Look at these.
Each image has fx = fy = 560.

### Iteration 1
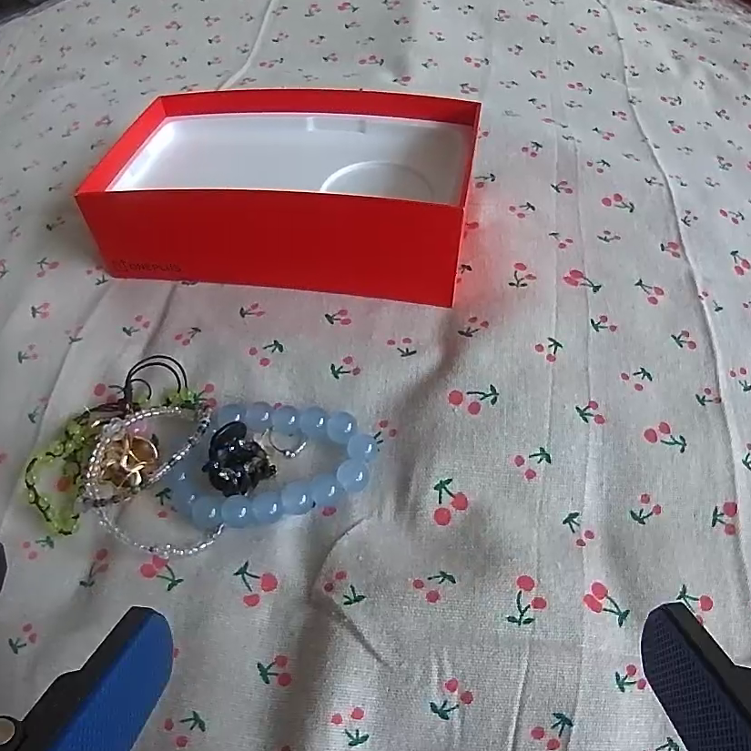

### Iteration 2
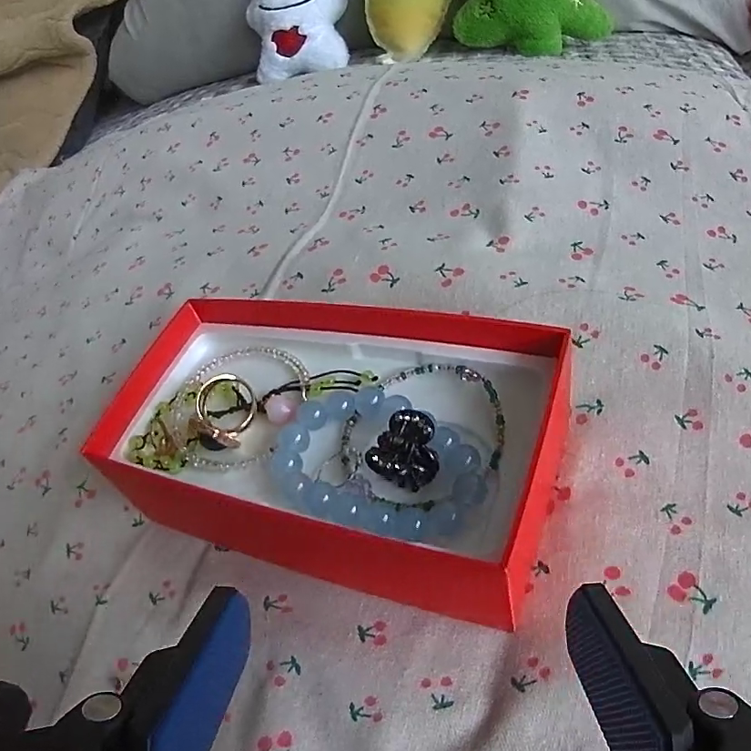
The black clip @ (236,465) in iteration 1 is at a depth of 196 mm.
